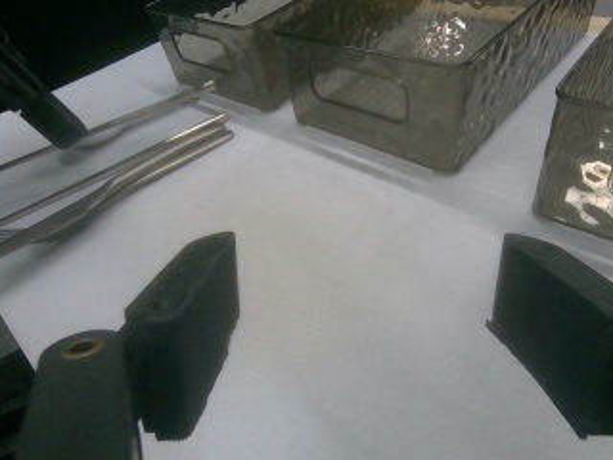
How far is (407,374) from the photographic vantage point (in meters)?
0.187

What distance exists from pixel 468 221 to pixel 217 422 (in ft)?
0.571

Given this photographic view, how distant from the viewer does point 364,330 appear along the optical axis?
8.16 inches

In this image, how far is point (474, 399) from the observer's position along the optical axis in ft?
0.570

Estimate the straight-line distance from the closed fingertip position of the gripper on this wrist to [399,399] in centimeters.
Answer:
10.0

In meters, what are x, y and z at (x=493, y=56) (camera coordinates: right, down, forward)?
(0.112, -0.104, 0.242)

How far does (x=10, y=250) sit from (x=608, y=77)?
0.418 m

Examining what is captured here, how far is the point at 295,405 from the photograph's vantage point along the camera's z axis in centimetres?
18.7

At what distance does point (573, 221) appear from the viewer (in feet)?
0.720

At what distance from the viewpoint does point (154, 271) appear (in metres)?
0.263

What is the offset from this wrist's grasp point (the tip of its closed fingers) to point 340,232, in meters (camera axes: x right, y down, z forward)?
(0.006, -0.005, 0.146)

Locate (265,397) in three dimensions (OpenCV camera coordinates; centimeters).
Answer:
(-1.9, 7.7, 19.2)

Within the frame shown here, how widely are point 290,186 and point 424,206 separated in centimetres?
9.5

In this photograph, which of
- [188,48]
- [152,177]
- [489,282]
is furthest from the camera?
[188,48]

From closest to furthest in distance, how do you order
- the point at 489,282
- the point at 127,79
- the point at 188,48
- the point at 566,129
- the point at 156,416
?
the point at 156,416 < the point at 566,129 < the point at 489,282 < the point at 188,48 < the point at 127,79

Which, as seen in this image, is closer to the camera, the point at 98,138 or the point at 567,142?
the point at 567,142

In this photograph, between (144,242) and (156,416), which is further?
(144,242)

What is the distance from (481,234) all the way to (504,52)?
117 millimetres

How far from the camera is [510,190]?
0.840 feet

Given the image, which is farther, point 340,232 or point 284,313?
point 340,232

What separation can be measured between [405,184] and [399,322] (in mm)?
107

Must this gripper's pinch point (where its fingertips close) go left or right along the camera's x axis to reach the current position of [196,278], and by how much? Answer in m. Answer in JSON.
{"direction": "left", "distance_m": 0.035}

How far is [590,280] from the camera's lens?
0.074 meters

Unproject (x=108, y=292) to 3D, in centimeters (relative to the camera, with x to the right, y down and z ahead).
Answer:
(-12.0, 3.8, 25.8)

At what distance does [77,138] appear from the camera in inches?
13.51

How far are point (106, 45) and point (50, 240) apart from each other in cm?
61.8

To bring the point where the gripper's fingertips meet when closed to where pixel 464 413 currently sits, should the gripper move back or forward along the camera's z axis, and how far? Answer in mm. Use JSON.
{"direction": "forward", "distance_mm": 59}
